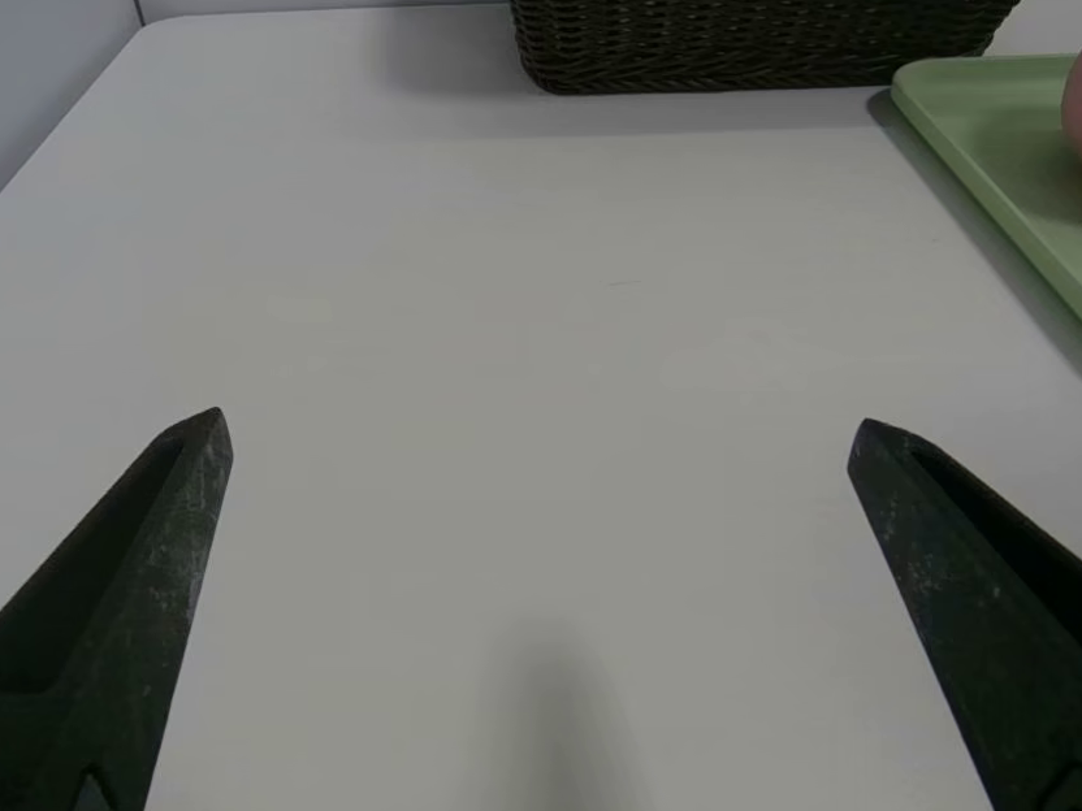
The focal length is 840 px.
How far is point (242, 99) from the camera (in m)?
0.454
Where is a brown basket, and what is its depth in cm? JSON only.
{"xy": [610, 39], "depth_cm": 41.6}
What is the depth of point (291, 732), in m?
0.189
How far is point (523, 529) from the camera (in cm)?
22.9
